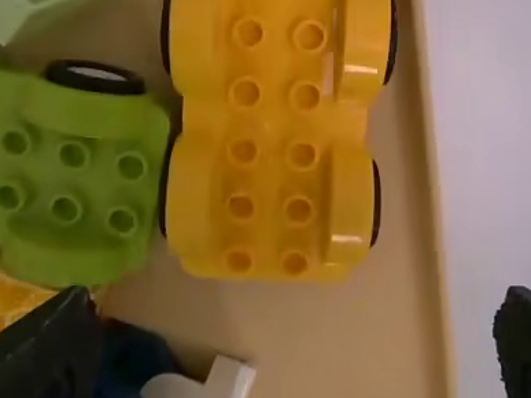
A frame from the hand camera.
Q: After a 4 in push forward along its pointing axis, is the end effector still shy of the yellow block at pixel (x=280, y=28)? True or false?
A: false
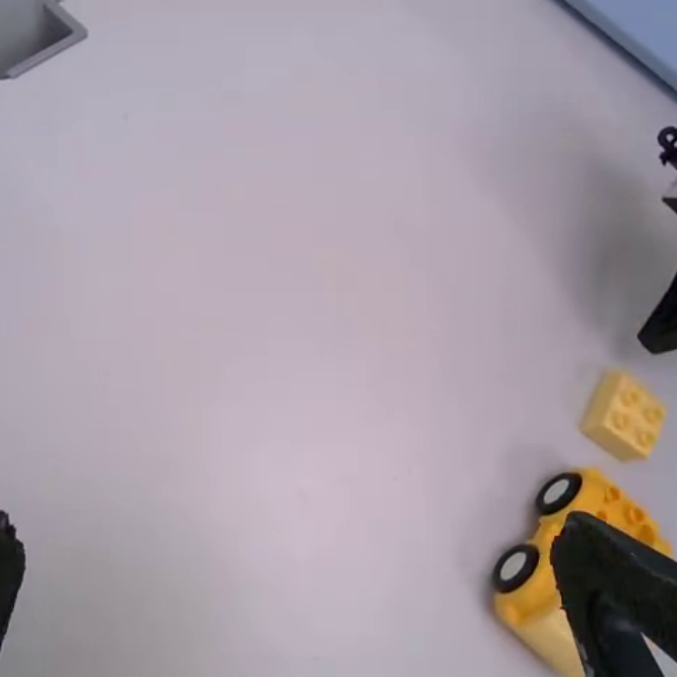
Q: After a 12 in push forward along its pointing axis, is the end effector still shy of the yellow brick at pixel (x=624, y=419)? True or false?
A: false
